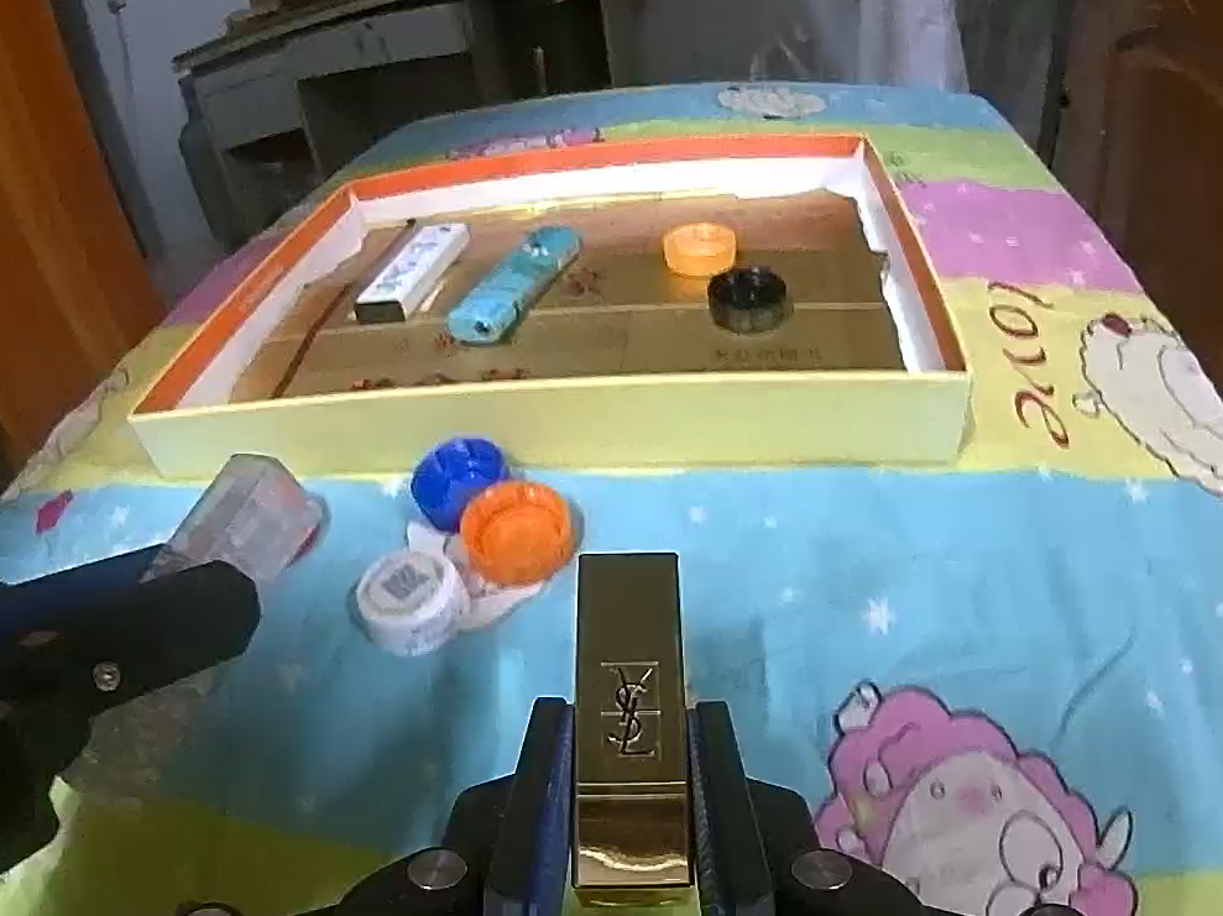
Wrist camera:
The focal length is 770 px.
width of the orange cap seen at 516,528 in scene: 3.2 centimetres
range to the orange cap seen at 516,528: 21.2 centimetres
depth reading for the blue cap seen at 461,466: 22.7 centimetres
